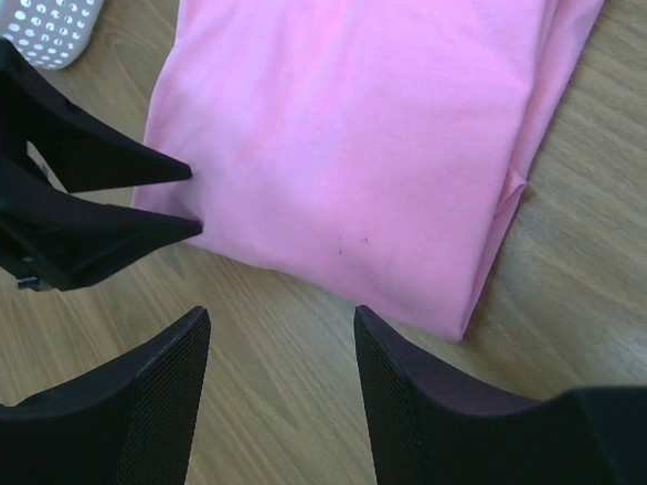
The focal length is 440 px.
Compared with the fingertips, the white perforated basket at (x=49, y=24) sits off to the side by 20.9cm left.
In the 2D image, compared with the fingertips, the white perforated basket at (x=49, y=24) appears higher.
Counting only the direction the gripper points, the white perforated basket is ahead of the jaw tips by 32.0cm.
